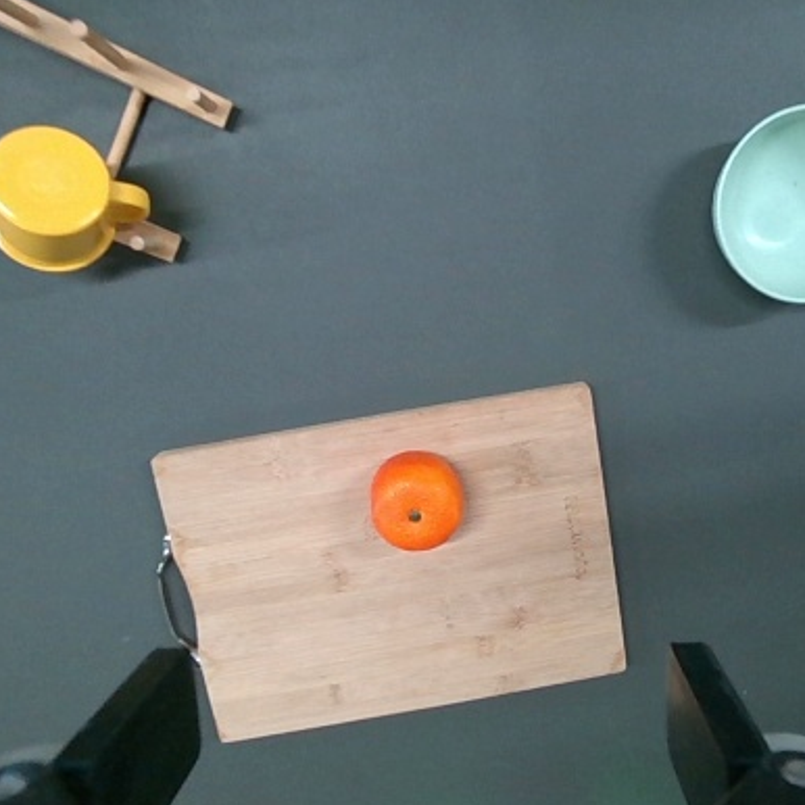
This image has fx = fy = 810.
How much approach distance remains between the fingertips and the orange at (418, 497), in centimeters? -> 39.8 centimeters along the approach axis.
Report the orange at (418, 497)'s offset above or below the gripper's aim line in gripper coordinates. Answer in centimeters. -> Move the gripper 4.6 centimeters down.
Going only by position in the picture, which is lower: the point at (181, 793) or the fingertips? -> The point at (181, 793) is lower in the picture.
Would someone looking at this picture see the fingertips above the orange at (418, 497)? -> No.
